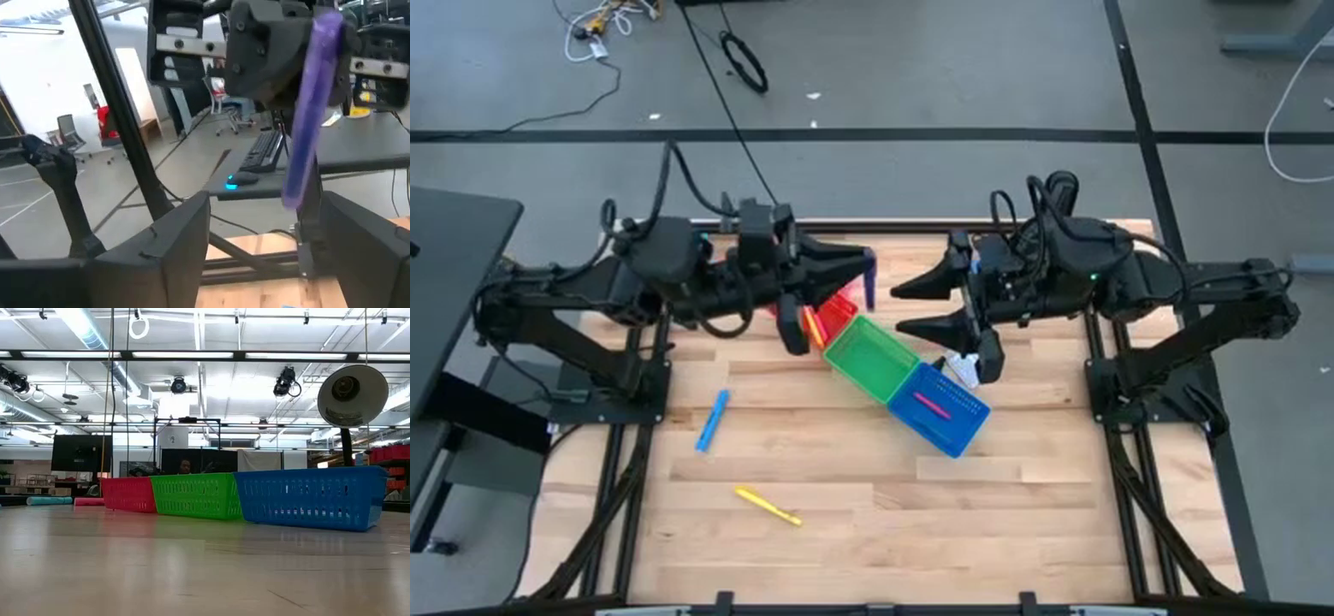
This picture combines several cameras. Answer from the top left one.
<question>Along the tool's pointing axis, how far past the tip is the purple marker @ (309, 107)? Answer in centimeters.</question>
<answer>2.2 centimeters.</answer>
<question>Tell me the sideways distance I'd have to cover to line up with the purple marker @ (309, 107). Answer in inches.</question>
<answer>0.7 inches to the right.</answer>
